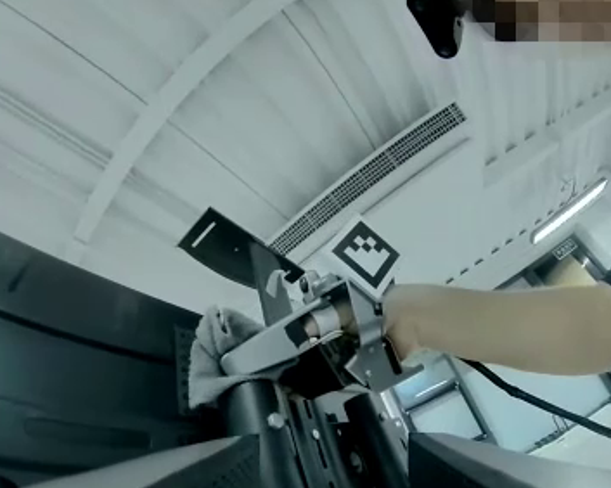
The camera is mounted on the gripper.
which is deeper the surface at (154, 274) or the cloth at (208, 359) surface at (154, 274)
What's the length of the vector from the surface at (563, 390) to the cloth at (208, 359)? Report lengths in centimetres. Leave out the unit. 400
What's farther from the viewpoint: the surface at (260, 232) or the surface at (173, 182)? surface at (260, 232)
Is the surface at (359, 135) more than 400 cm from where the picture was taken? No
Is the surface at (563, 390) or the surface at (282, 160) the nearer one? surface at (282, 160)
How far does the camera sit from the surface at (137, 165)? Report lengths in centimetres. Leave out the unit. 133
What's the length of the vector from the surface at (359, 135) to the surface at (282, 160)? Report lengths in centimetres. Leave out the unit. 48
